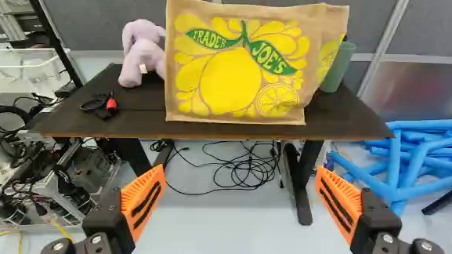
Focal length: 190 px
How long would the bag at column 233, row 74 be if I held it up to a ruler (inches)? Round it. 18 in
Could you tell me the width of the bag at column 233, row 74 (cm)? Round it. 32 cm
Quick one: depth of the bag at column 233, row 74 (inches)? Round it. 21 in
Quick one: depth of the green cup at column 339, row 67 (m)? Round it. 0.66 m
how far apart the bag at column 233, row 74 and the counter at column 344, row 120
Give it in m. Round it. 0.39 m
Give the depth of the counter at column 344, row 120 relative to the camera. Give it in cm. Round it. 61 cm
